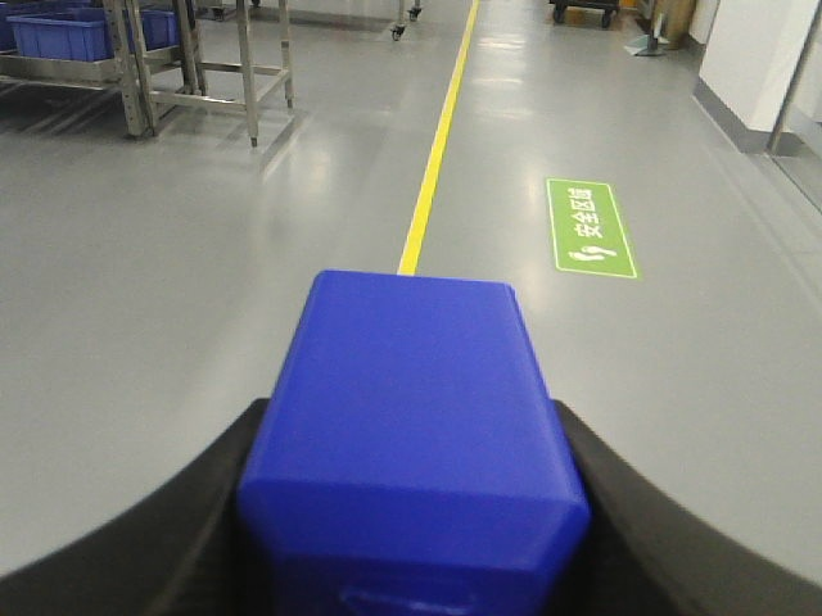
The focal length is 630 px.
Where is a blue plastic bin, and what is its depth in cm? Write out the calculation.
Pixel: (409, 487)
Opposite edges: (254, 444), (567, 444)
Size in pixels = 567 - 254 = 313 px
Actual size ≈ 4.6 cm
Distance = focal length * actual size / size in pixels = 630 * 4.6 / 313 = 9.3 cm
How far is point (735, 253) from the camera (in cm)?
226.1
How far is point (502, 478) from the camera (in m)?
0.088
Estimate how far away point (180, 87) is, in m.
3.419
